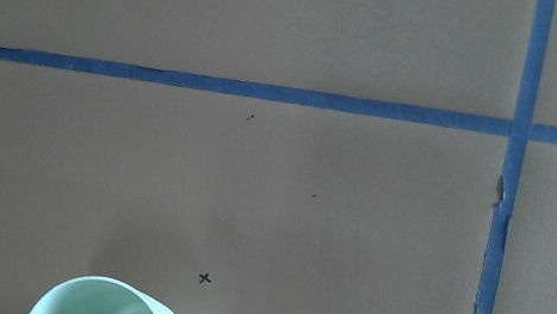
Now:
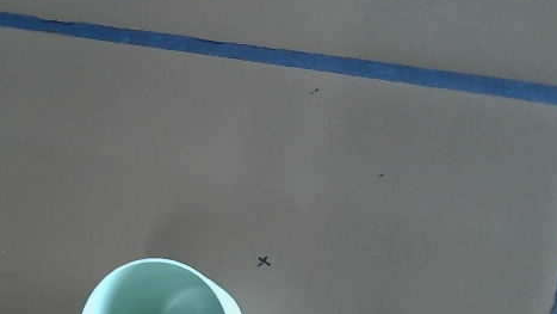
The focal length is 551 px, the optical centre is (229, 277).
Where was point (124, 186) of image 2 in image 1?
[69, 207]
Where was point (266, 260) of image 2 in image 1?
[207, 277]
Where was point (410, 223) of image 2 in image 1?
[341, 241]
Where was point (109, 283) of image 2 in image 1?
[48, 301]
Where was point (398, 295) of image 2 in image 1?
[331, 309]
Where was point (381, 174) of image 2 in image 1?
[313, 195]
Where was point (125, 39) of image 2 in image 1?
[70, 66]
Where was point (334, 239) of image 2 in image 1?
[271, 256]
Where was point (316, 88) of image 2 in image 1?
[252, 114]
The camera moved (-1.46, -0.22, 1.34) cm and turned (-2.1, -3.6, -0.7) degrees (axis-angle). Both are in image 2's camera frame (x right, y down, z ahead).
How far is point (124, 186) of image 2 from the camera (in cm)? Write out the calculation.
In image 1: (69, 207)
Lens distortion: small
Without the rotation = (69, 207) rotated by (2.1, 3.6, 0.7) degrees = (106, 186)
Shift in x = 106 - 124 = -18 px
Pixels from centre = 106 - 229 = -123 px
Depth = (focal length * move right - pixels from centre * move ahead) / shift = (551 * (-1.46) - (-123) * 1.34) / (-18) = (-804.46 - (-164.82)) / (-18) = -639.64 / (-18) = 35.5 cm
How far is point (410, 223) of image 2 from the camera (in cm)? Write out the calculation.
In image 1: (341, 241)
Lens distortion: small
Without the rotation = (341, 241) rotated by (2.1, 3.6, 0.7) degrees = (379, 222)
Shift in x = 379 - 410 = -31 px
Pixels from centre = 379 - 229 = 150 px
Depth = (focal length * move right - pixels from centre * move ahead) / shift = (551 * (-1.46) - 150 * 1.34) / (-31) = (-804.46 - 201) / (-31) = -1005.46 / (-31) = 32.4 cm
